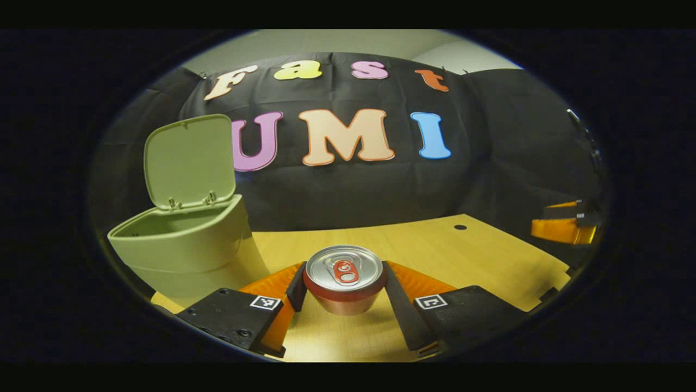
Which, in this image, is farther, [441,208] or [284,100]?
[441,208]

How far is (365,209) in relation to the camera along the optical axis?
0.708 metres

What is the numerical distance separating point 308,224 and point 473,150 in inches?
32.74

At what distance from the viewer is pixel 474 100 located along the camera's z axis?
1.743 feet

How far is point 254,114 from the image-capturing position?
55.2 centimetres

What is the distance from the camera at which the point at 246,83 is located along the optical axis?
0.510m

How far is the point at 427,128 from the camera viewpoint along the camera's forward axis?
0.630 meters

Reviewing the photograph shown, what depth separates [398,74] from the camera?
0.578m

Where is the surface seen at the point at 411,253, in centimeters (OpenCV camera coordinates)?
(21.1, 21.1, 51.4)

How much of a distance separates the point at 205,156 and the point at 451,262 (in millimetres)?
681

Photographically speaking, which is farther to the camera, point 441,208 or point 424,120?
point 441,208

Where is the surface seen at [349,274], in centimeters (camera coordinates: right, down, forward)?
(0.1, 6.7, 12.0)

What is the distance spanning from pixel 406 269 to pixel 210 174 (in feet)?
1.063

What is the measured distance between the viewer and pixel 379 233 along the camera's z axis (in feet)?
2.206

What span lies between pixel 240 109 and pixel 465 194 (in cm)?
112.9

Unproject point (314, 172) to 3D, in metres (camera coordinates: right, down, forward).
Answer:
(-0.129, -0.112, 0.643)

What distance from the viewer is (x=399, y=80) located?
58.3cm

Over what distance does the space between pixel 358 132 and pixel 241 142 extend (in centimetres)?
48.2

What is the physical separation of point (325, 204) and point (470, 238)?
61.5 cm

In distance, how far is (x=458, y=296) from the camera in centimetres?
6.5

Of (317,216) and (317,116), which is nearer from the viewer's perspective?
(317,116)
